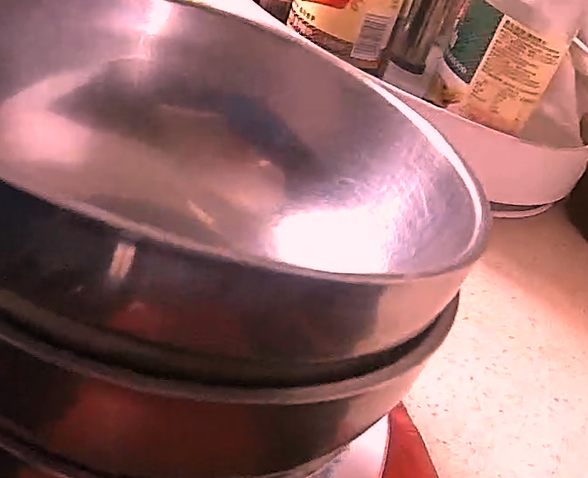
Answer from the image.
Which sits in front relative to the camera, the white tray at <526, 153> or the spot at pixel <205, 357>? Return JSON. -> {"value": "spot at pixel <205, 357>"}
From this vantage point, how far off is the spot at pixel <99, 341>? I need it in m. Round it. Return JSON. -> {"value_m": 0.06}
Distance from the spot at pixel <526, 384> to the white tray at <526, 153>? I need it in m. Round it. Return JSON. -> {"value_m": 0.13}
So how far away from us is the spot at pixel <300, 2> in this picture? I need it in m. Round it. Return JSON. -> {"value_m": 0.35}
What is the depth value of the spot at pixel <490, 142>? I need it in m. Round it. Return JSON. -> {"value_m": 0.36}
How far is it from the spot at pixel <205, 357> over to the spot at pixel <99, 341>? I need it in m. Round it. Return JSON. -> {"value_m": 0.01}
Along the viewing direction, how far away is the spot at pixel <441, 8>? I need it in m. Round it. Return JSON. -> {"value_m": 0.35}
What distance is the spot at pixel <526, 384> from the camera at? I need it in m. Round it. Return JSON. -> {"value_m": 0.32}
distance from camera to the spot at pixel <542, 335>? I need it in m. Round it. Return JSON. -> {"value_m": 0.35}
